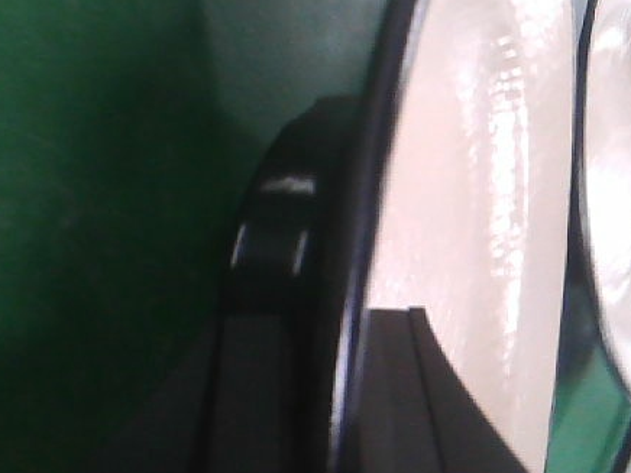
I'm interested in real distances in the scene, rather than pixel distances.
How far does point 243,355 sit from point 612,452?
382 mm

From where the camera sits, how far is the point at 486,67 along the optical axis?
0.200m

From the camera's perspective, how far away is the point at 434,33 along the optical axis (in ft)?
0.560

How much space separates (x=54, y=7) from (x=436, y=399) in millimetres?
109

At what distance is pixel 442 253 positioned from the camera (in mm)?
205

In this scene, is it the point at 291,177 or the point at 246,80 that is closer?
the point at 291,177

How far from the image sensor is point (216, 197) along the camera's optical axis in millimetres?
179

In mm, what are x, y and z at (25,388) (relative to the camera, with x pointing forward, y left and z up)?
(143, 57, -30)

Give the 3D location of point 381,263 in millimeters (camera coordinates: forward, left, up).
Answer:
(171, -16, -7)

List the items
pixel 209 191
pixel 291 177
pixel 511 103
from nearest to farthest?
1. pixel 291 177
2. pixel 209 191
3. pixel 511 103

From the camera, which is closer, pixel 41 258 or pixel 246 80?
pixel 41 258

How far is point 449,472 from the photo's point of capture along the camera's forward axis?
0.076 meters

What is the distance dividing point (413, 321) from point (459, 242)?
11.5 centimetres

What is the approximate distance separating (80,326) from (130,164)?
0.120 ft

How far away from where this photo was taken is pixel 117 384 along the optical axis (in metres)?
0.160

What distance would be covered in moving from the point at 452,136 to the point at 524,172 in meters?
0.045

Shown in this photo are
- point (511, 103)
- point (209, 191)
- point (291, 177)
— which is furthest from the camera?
point (511, 103)

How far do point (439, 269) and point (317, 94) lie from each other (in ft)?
0.202

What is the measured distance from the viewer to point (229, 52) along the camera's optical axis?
179 mm

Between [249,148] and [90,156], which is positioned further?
[249,148]

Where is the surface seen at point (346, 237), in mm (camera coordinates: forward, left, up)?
(92, -4, 0)

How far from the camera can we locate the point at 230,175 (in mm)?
182

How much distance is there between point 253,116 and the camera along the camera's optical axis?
18.8 cm
